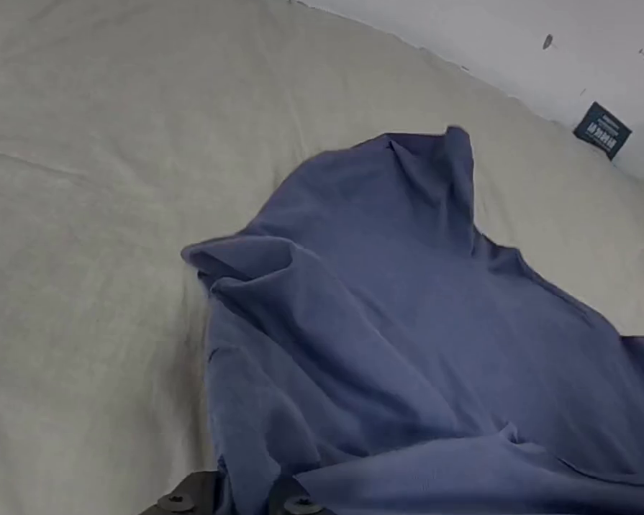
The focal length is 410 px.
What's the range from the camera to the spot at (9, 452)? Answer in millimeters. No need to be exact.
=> In camera coordinates, the spot at (9, 452) has a depth of 154 millimetres.
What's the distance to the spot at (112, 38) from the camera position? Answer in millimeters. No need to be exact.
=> Judging by eye, the spot at (112, 38) is 440 millimetres from the camera.
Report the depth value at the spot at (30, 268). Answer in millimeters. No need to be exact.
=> The z-distance from the camera to the spot at (30, 268) is 221 millimetres.
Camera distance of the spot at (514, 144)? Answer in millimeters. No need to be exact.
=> The camera depth at the spot at (514, 144) is 673 millimetres.
